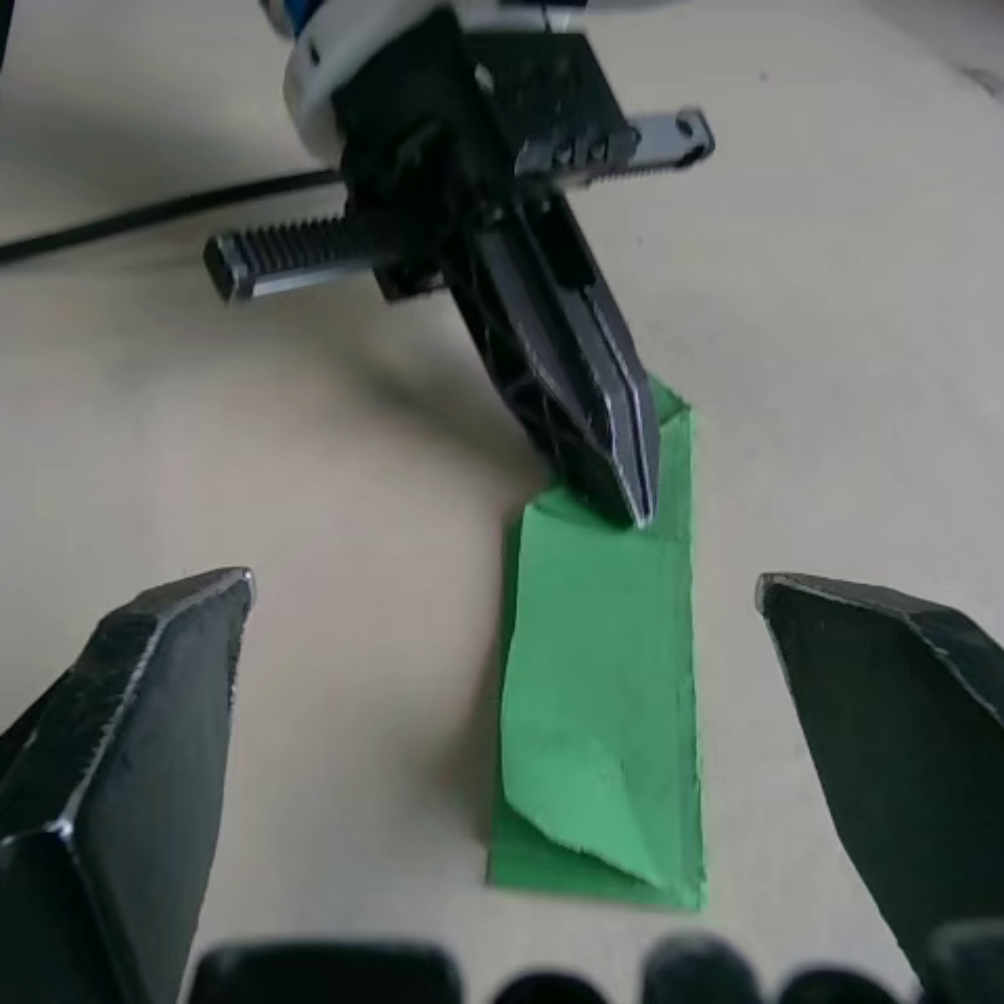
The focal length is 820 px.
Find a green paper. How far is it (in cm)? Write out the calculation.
Pixel: (599, 743)
Edges: (506, 636), (692, 647)
Apparent size = √((692 - 506)² + (647 - 636)²) = 186 px
True size ≈ 3.7 cm
Distance = focal length × true size / apparent size = 820 × 3.7 / 186 = 16.3 cm
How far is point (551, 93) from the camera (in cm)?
16.8
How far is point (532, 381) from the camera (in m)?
0.175
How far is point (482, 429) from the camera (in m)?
0.200
